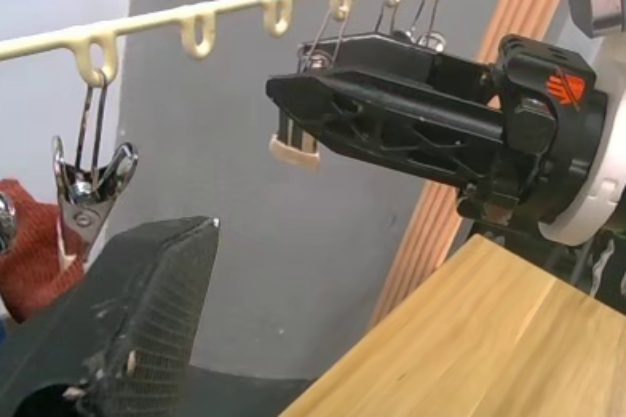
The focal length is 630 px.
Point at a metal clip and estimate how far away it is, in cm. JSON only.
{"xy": [87, 192], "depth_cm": 16.1}
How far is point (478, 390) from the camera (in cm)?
48.4
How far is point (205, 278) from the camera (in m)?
0.100
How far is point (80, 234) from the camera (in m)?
0.166
